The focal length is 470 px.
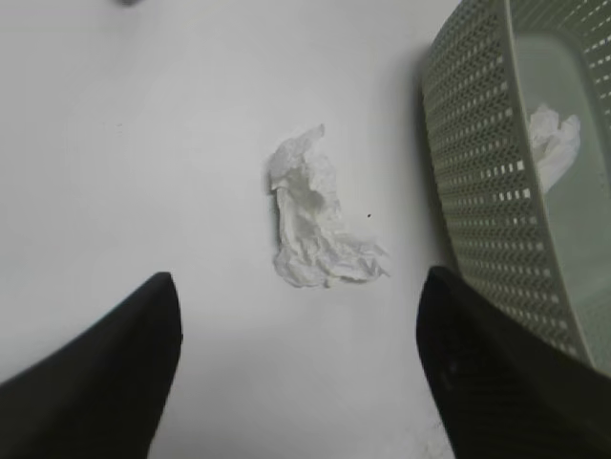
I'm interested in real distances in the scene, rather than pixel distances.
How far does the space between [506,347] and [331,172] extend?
0.14 metres

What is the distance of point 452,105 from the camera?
0.723 ft

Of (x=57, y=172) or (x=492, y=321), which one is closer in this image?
(x=492, y=321)

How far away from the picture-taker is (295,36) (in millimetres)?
248

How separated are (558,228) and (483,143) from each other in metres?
0.11

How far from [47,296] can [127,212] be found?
4.9 centimetres

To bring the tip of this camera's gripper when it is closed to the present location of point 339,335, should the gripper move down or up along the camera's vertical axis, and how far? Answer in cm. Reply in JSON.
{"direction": "down", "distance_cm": 3.7}

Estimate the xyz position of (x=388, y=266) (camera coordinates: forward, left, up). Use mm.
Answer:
(241, -42, -28)

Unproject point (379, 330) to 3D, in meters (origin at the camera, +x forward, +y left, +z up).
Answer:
(0.246, -0.038, -0.062)

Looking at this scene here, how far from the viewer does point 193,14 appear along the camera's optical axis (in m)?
0.23

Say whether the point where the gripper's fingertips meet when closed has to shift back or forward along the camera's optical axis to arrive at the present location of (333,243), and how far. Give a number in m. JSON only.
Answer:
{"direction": "forward", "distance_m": 0.105}

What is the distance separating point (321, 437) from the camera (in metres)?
0.23

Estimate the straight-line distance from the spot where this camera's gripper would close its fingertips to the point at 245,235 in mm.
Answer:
115

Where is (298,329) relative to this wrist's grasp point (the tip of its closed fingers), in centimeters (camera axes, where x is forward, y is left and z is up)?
(11.4, 0.3, -3.3)

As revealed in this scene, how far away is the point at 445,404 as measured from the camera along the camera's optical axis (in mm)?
107

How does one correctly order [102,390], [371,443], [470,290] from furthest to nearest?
[371,443], [470,290], [102,390]

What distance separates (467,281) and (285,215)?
4.03 inches

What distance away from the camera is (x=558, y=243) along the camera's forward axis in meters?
0.28

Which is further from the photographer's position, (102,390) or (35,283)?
(35,283)

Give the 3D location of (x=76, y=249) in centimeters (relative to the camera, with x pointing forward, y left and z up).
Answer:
(21.3, 10.4, -1.7)

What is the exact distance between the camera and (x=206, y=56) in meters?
0.23

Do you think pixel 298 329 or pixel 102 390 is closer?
pixel 102 390

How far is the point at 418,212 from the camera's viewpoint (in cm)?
25.7

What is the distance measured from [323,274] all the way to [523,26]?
0.613ft

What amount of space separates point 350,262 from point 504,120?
95mm

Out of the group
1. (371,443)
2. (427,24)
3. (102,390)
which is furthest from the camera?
(427,24)

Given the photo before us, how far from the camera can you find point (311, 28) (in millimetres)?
251
